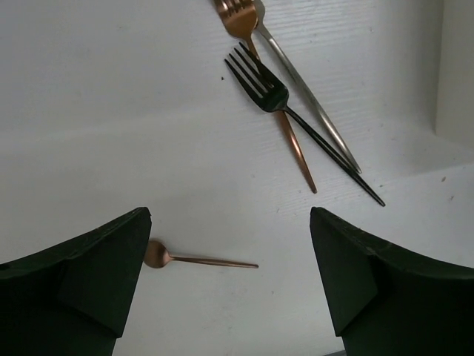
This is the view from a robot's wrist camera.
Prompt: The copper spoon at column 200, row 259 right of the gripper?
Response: No

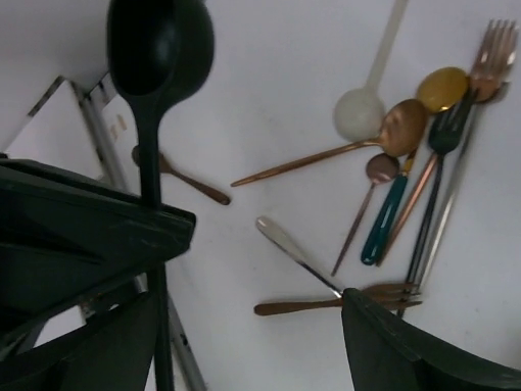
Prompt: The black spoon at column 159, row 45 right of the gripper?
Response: No

